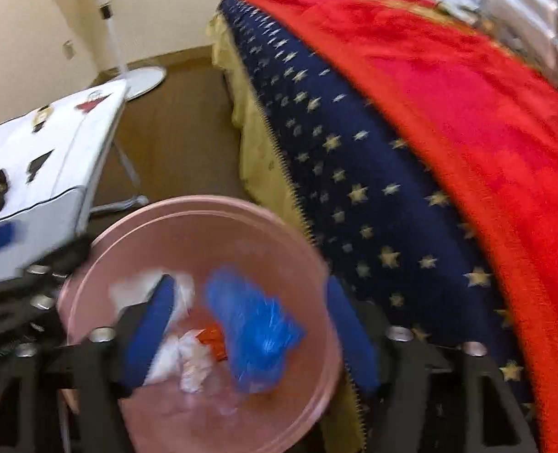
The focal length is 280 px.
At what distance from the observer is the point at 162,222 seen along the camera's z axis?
0.869 feet

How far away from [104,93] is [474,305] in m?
0.576

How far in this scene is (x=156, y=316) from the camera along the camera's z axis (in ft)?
0.294

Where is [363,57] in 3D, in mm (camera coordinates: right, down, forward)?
(67, -124, 177)

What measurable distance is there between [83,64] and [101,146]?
120.4 cm

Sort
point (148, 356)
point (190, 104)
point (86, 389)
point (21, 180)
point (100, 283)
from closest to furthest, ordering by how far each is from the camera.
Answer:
point (86, 389) → point (148, 356) → point (100, 283) → point (21, 180) → point (190, 104)

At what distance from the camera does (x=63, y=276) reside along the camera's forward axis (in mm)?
99

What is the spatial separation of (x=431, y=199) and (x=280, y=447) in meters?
0.176

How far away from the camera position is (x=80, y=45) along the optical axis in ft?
3.000

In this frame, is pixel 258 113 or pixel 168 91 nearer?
pixel 258 113

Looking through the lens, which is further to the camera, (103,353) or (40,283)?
(40,283)

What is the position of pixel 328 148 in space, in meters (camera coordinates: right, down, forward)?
(0.032, -0.049, 0.174)

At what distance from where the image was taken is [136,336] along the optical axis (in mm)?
73

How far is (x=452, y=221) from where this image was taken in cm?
10.3

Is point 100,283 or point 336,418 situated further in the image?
point 100,283

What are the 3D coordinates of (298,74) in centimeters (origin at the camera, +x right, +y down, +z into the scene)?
(1.8, -12.4, 20.7)

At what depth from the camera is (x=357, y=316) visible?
0.282 feet

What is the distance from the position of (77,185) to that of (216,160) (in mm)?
579

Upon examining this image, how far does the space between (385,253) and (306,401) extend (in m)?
0.131

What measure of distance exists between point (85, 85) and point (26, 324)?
1476 millimetres

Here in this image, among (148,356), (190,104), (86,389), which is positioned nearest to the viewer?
(86,389)

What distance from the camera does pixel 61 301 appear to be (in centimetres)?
18.7

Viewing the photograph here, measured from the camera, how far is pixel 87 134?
328mm
